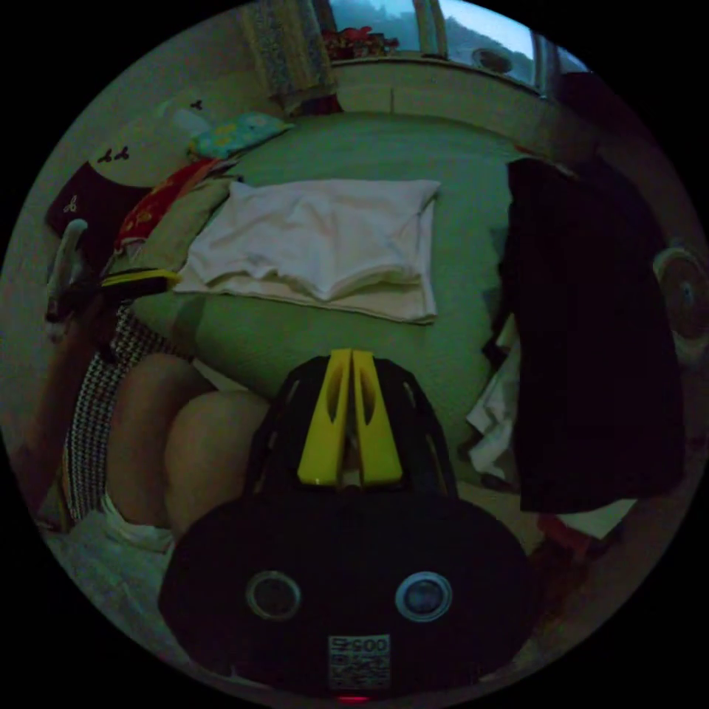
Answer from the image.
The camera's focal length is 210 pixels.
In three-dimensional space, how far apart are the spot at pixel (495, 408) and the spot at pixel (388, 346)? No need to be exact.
7in.
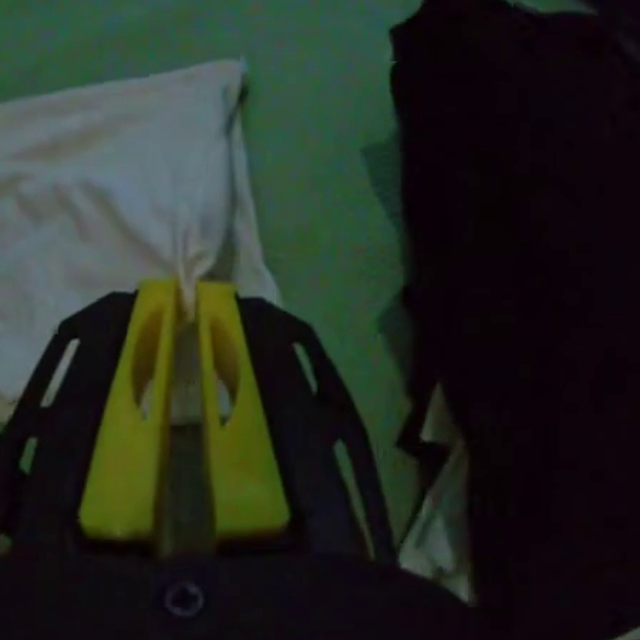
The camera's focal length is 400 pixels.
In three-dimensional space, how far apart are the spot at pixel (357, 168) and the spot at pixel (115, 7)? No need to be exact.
22in.
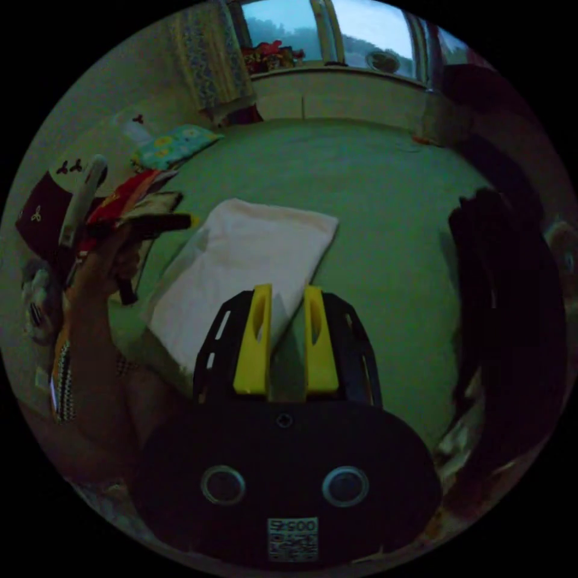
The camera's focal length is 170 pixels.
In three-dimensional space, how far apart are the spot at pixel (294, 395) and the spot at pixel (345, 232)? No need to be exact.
13in.
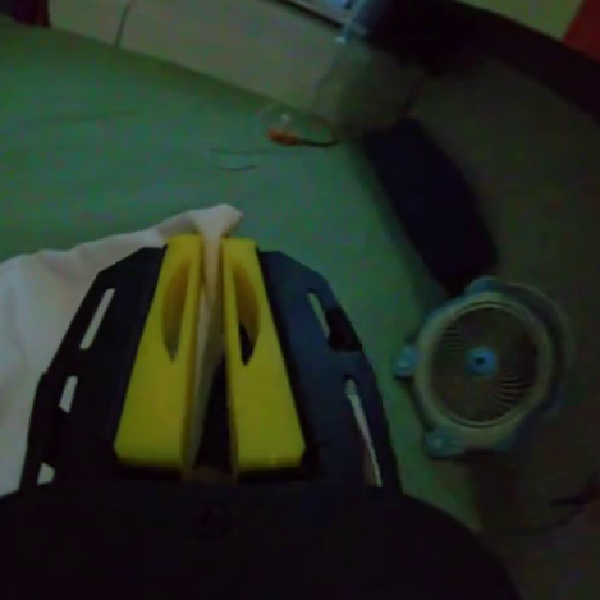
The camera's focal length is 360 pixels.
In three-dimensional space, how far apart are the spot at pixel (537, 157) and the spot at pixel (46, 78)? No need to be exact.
81in.
